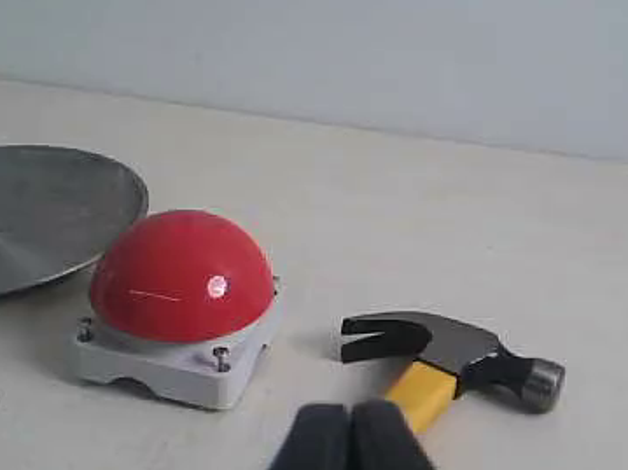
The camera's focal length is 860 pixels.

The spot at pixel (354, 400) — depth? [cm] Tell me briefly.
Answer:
Close to 43.0 centimetres.
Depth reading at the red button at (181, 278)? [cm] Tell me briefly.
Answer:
Maybe 41.3 centimetres.
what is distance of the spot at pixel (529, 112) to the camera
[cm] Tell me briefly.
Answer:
The depth is 69.2 centimetres.
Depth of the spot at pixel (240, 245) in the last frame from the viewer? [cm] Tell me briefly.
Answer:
Close to 43.0 centimetres.
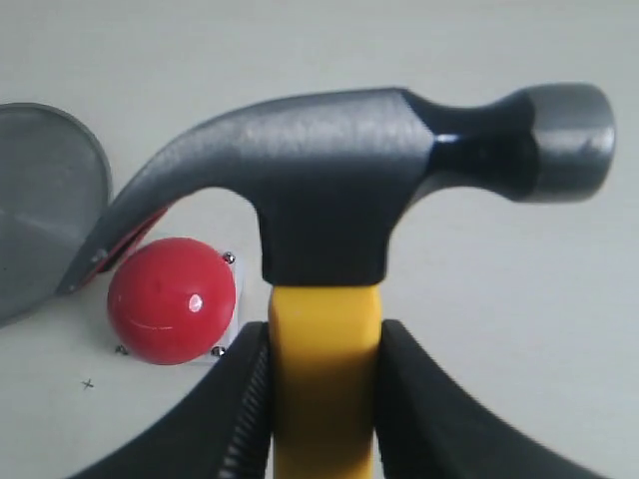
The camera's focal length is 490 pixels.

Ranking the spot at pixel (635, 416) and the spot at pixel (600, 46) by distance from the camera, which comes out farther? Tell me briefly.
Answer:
Farther: the spot at pixel (600, 46)
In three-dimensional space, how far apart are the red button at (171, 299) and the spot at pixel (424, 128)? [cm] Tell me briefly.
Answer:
28.2 centimetres
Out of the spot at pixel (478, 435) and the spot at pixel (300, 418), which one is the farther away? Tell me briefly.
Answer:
Farther: the spot at pixel (300, 418)
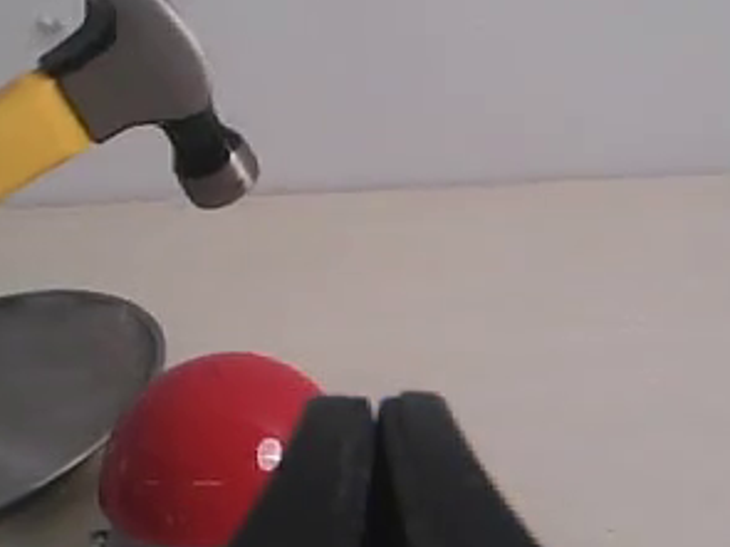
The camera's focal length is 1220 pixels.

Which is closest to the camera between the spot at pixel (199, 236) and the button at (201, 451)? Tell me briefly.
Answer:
The button at (201, 451) is the nearer one.
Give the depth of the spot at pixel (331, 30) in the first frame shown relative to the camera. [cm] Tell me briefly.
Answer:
It's 71.7 centimetres away.
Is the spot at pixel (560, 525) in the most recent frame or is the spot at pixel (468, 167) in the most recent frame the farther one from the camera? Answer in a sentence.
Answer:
The spot at pixel (468, 167) in the most recent frame is the more distant one.
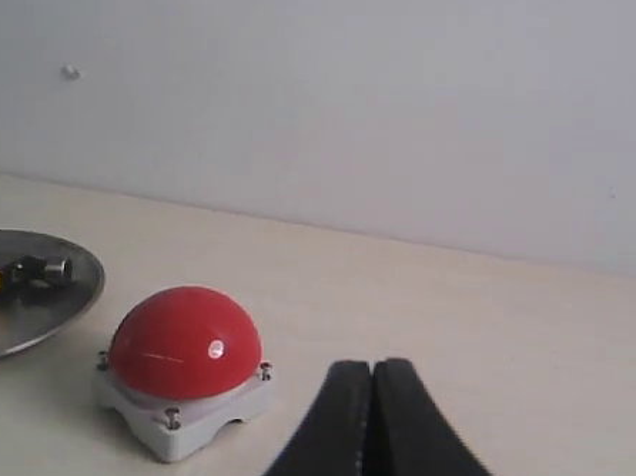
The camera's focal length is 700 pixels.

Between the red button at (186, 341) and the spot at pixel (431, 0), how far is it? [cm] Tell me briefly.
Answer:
It's about 38.9 centimetres.
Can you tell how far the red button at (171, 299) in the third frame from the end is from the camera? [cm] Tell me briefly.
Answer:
It's about 33.6 centimetres away.
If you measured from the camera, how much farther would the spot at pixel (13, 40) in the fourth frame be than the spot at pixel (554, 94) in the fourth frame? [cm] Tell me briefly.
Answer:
Approximately 13.7 centimetres.
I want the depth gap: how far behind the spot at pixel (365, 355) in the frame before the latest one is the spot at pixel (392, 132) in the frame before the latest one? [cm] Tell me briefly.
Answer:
16.3 centimetres farther.
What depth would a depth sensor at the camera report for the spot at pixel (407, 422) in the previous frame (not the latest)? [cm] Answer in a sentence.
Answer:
The camera is 11.0 centimetres from the spot at pixel (407, 422) in the previous frame (not the latest).
